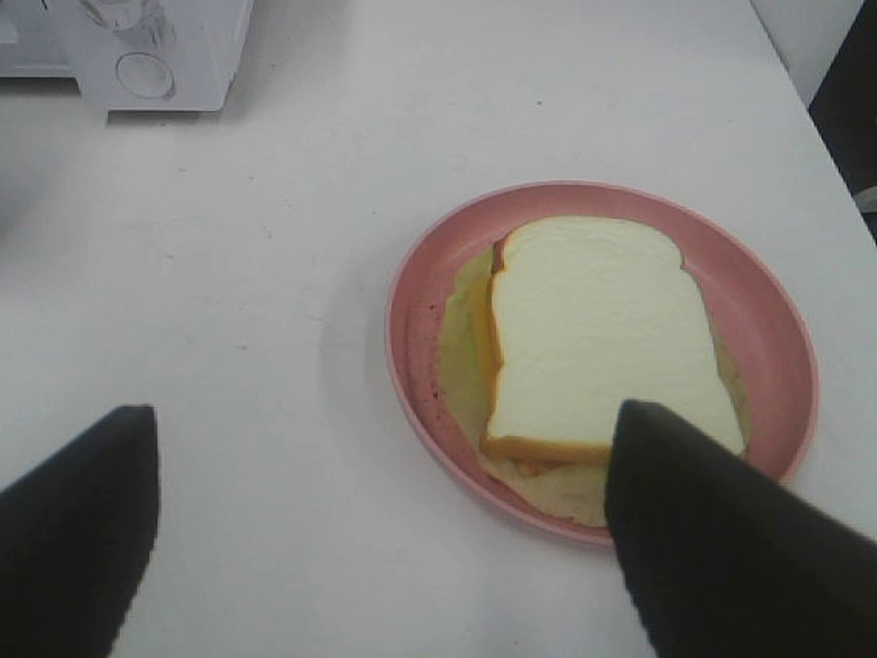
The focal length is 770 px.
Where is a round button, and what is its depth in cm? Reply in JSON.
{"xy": [145, 76], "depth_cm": 50.0}
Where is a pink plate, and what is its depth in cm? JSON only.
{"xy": [756, 318], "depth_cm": 41.2}
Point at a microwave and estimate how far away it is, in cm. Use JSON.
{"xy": [131, 6], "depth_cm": 44.4}
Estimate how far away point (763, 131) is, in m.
0.526
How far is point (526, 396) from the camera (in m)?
0.338
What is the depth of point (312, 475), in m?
0.368
